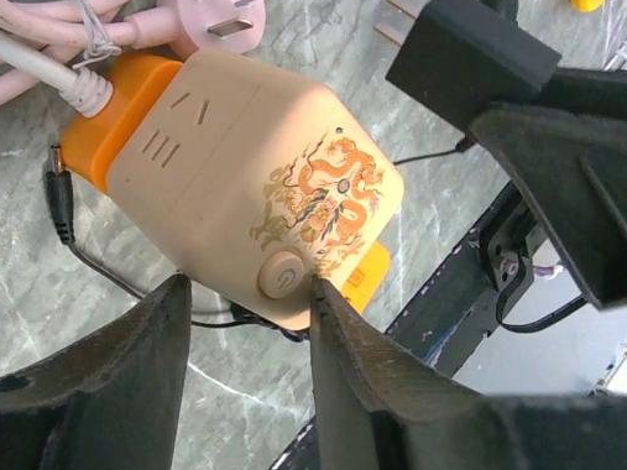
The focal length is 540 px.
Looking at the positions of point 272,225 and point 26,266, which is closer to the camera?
point 272,225

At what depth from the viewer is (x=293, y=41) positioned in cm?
22.6

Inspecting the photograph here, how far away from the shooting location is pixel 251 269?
0.425ft

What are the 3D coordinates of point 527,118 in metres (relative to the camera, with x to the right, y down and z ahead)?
(0.070, -0.039, 0.181)

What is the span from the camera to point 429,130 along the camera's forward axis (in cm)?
31.0

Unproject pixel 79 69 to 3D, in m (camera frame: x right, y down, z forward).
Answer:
(-0.070, -0.049, 0.153)

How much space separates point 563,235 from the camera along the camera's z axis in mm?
195

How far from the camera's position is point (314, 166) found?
0.131m

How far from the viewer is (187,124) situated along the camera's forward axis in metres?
0.136

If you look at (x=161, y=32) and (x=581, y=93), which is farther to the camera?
(x=581, y=93)

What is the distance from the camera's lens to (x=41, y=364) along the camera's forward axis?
0.083 meters

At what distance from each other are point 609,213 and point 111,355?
165 millimetres

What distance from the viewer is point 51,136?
17.3 cm

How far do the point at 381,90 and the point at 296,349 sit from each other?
14.8cm

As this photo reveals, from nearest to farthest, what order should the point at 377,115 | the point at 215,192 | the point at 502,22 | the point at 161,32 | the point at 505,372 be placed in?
the point at 215,192, the point at 161,32, the point at 502,22, the point at 377,115, the point at 505,372

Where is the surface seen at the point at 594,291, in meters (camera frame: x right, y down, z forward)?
(0.097, 0.020, 0.194)

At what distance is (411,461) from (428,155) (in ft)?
0.928

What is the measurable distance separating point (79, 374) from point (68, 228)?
121mm

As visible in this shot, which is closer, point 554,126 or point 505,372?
point 554,126

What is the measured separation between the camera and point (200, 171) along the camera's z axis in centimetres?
12.6

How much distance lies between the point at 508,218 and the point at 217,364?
0.790ft

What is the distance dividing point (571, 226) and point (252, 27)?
133 millimetres

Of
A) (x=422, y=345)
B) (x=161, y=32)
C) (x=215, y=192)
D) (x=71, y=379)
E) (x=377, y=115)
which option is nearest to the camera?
(x=71, y=379)
